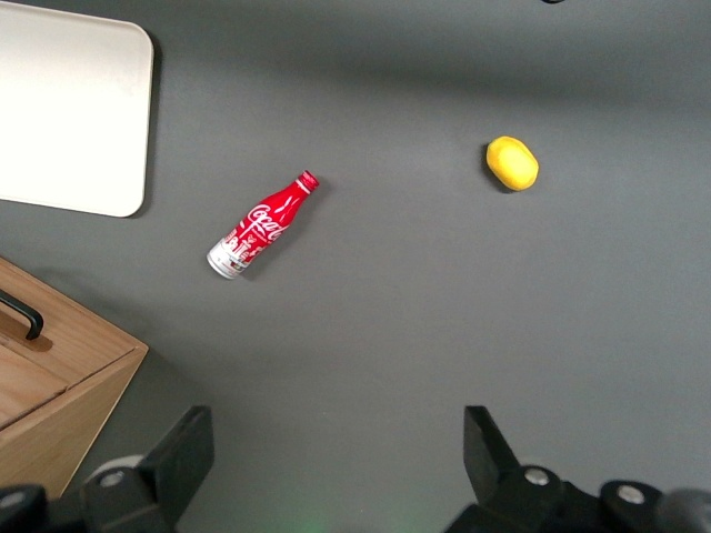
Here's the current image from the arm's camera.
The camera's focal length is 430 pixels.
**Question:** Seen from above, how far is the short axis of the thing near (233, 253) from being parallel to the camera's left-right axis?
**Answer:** 45 deg

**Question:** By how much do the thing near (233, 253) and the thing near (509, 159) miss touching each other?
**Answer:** 236 mm

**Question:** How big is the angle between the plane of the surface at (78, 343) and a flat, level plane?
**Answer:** 90 deg

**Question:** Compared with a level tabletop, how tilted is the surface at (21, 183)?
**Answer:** 0 deg

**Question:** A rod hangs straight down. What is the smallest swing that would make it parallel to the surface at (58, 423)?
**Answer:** 2 deg

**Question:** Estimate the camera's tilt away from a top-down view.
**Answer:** 10 deg

